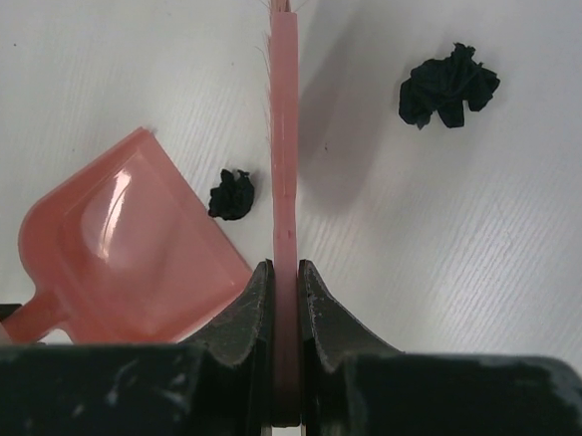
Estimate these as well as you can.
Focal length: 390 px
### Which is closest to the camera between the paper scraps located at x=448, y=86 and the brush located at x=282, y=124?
The brush

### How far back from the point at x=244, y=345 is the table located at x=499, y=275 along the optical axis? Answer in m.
Approximately 0.162 m

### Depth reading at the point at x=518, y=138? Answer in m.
Approximately 0.223 m

